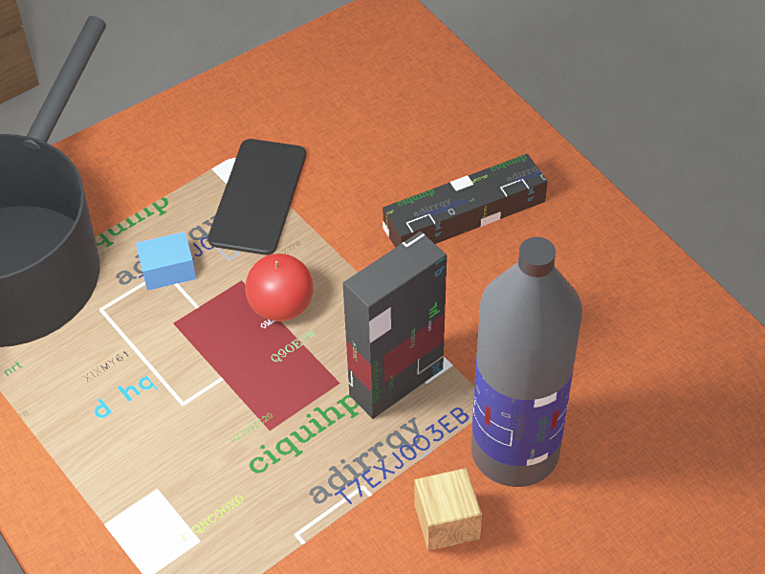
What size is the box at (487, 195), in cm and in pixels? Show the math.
True span ≈ 18.6 cm
Opposite edges: (386, 233), (543, 175)
Span in pixels = √((543 - 386)² + (233 - 175)²) = 167 px
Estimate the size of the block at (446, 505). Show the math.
True span ≈ 6.8 cm
Opposite edges: (439, 473), (456, 543)
Span in pixels = √((456 - 439)² + (543 - 473)²) = 72 px
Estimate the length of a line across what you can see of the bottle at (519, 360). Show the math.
True span ≈ 8.5 cm
Opposite edges: (477, 357), (573, 366)
Span in pixels = √((573 - 477)² + (366 - 357)²) = 96 px
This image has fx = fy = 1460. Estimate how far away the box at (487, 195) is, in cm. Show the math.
Distance from the camera = focal length · true span / span in pixels = 1460 · 18.6 / 167 = 162.6 cm
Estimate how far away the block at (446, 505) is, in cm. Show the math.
Distance from the camera = focal length · true span / span in pixels = 1460 · 6.8 / 72 = 137.9 cm
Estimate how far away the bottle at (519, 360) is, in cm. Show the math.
Distance from the camera = focal length · true span / span in pixels = 1460 · 8.5 / 96 = 129.3 cm
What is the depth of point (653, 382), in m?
1.484
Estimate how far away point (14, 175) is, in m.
1.595
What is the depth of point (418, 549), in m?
1.374
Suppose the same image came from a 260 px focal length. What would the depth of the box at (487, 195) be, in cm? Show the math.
Distance from the camera = focal length · true span / span in pixels = 260 · 18.6 / 167 = 29.0 cm
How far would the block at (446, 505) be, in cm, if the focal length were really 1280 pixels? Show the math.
Distance from the camera = focal length · true span / span in pixels = 1280 · 6.8 / 72 = 120.9 cm
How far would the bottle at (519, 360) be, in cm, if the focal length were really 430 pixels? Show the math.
Distance from the camera = focal length · true span / span in pixels = 430 · 8.5 / 96 = 38.1 cm
